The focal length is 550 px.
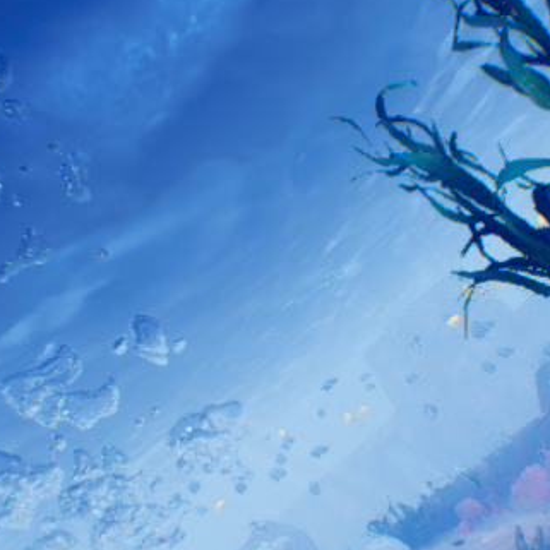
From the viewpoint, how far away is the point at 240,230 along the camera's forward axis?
16.2 m

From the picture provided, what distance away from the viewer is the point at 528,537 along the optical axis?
38.1 feet

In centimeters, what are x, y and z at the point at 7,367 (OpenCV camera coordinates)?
(-657, 240, 1382)

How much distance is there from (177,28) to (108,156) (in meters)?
2.58

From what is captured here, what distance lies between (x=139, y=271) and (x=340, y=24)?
7362 millimetres

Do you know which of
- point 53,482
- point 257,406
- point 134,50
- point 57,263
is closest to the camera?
point 134,50

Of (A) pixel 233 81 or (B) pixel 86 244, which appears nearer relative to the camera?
(A) pixel 233 81

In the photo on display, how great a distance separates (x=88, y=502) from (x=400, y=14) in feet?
93.6

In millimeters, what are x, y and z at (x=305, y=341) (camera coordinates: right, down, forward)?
(2011, 4332, 33569)

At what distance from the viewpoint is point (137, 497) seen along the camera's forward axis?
1511 inches

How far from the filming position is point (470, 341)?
34620mm

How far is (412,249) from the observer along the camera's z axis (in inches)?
1277

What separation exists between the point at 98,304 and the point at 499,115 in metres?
18.1

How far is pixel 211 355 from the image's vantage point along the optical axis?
77.4 feet

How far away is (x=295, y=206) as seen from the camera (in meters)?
17.4

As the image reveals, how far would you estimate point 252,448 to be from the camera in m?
58.9

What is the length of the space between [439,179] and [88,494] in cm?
2955

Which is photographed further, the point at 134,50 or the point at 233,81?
the point at 233,81

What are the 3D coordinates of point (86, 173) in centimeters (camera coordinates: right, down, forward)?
(-338, -174, 1052)

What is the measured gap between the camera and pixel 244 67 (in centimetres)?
1109

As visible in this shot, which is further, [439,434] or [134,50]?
[439,434]

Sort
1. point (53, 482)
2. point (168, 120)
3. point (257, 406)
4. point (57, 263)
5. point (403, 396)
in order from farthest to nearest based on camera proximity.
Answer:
point (257, 406) → point (403, 396) → point (53, 482) → point (57, 263) → point (168, 120)

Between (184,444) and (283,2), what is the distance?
29.2 metres
